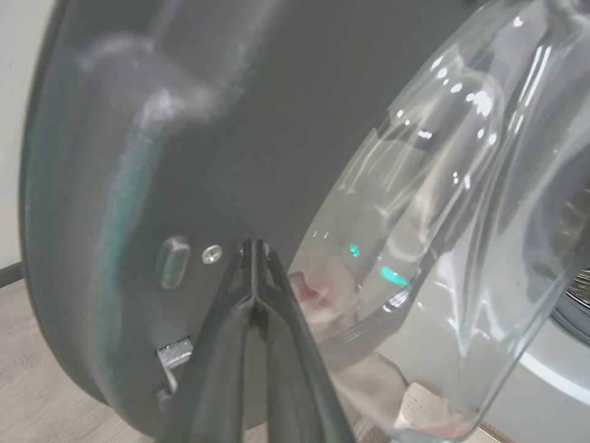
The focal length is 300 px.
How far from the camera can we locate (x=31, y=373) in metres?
0.516

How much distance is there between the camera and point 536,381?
0.481 metres

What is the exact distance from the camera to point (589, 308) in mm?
442

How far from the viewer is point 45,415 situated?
47.5cm

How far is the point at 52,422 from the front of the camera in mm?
470

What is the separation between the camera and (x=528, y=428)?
0.520 meters

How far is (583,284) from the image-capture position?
0.428 meters

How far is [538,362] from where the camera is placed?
0.485 metres

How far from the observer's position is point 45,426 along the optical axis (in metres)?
0.462
